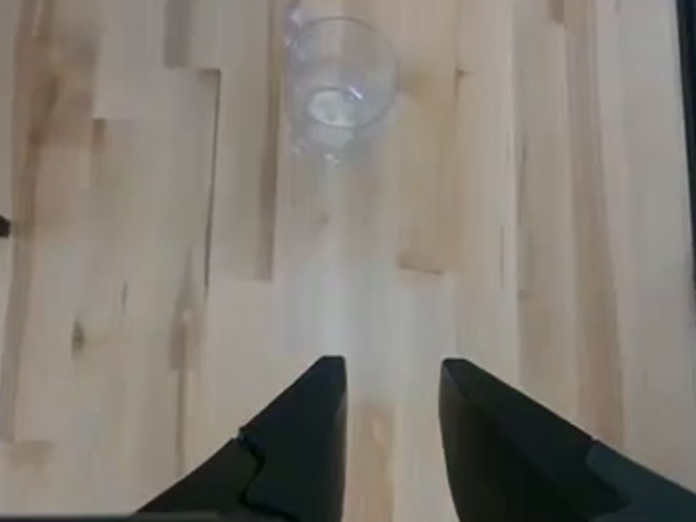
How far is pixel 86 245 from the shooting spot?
44.0cm

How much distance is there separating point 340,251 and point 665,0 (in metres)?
0.35

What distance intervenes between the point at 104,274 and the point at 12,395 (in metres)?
0.10

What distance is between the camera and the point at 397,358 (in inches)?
17.97

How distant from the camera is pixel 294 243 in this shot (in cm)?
46.1

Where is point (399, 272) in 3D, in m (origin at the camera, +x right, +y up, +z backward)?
(0.037, -0.009, -0.468)

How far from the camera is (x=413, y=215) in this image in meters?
0.48

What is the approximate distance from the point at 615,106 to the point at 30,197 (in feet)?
1.47

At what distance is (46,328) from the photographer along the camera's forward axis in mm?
426

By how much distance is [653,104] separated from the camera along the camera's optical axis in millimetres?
521

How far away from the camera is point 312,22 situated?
492mm

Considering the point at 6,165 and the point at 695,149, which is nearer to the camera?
the point at 6,165

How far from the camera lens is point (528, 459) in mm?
70

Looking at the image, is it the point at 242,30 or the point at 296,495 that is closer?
the point at 296,495

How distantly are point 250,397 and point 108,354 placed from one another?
0.10 m

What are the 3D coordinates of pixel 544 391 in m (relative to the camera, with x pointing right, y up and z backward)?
(0.142, -0.095, -0.466)

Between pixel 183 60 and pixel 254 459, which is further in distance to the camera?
pixel 183 60
